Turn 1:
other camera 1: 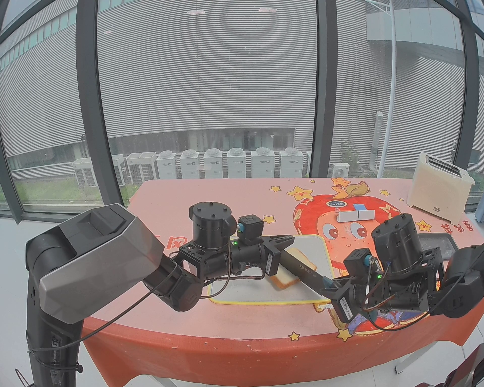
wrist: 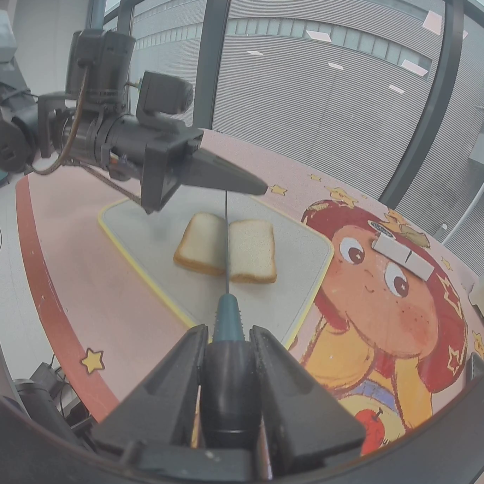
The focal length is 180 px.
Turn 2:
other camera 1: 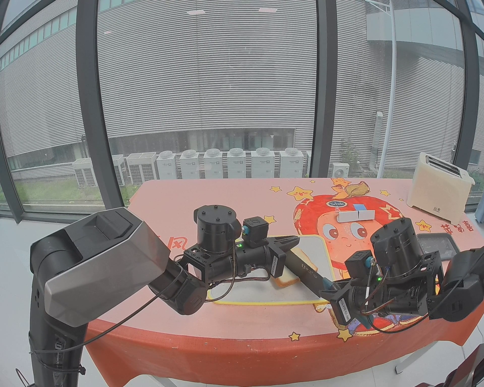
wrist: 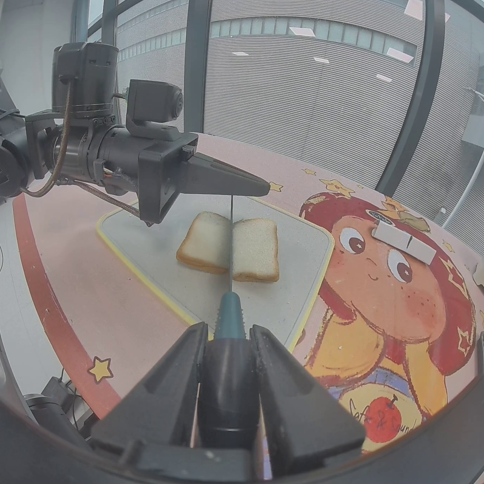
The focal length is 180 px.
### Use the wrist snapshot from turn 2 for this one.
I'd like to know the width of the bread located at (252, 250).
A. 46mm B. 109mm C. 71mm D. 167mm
A.

